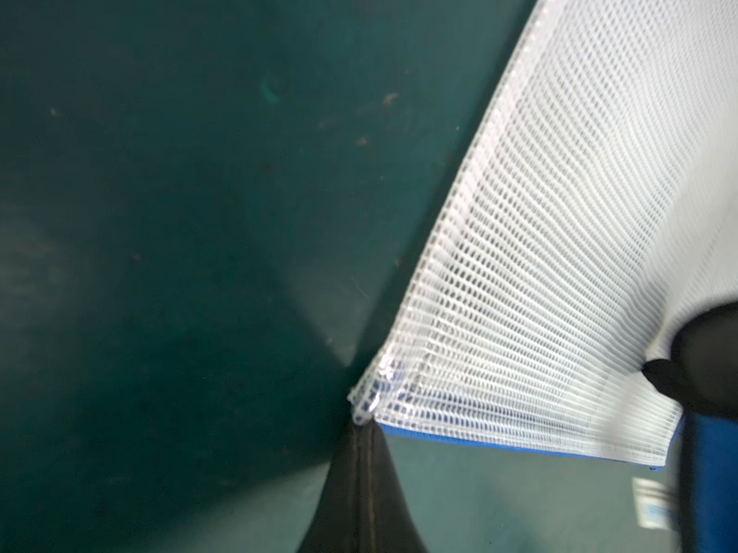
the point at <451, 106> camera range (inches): 3.1
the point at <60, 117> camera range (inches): 1.9
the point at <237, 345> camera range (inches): 2.7
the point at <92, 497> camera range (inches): 2.5
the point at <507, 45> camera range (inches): 3.3
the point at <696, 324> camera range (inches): 6.0
